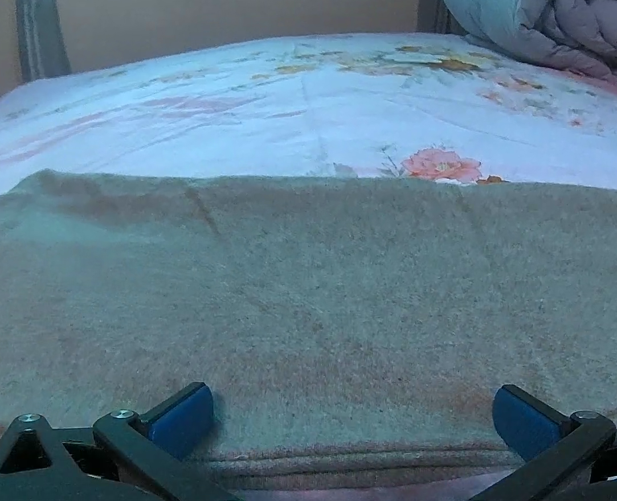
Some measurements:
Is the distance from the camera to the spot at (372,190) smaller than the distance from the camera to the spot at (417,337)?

no

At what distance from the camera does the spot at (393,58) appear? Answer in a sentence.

The estimated depth of the spot at (393,58) from the camera is 0.745 metres.

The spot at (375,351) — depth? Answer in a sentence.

The estimated depth of the spot at (375,351) from the camera is 0.157 metres.

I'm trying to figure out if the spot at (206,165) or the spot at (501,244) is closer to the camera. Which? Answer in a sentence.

Depth-wise, of the spot at (206,165) and the spot at (501,244), the nearer is the spot at (501,244).

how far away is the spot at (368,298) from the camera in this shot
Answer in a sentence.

Relative to the camera, the spot at (368,298) sits at a depth of 0.181 metres.

